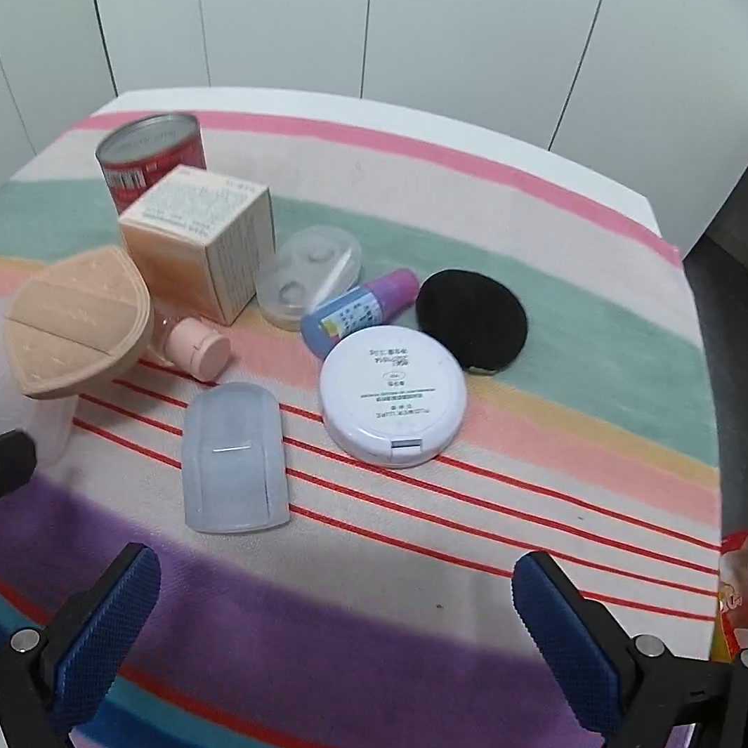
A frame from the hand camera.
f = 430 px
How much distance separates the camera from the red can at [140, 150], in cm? 16.2cm.
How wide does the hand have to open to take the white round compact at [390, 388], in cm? 5.5cm.
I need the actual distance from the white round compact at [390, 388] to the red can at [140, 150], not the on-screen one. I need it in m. 0.165m.
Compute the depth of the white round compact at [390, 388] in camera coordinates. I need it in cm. 15.9cm.
